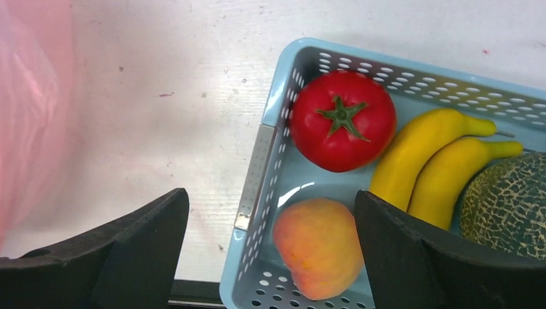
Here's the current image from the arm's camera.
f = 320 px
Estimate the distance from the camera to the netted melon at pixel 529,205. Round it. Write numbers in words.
Seven inches.
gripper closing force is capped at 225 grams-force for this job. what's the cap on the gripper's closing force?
the closing force is capped at 225 grams-force.
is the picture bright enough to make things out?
yes, it's well lit and the items are easy to make out.
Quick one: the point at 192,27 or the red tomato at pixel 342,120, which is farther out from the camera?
The point at 192,27.
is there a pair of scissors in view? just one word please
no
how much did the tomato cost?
i can't tell the tomato's price from a photo.
